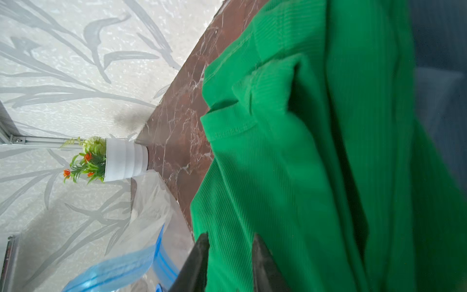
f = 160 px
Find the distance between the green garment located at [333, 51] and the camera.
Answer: about 81 mm
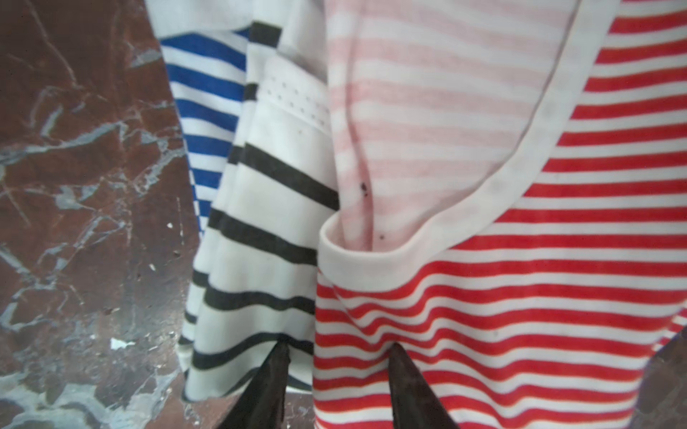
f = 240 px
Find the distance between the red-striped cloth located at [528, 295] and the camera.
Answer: about 92 mm
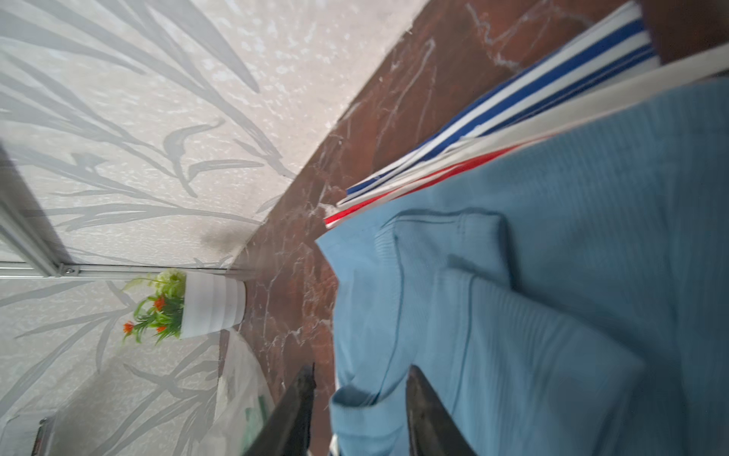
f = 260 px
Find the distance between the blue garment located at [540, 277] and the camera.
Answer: about 94 mm
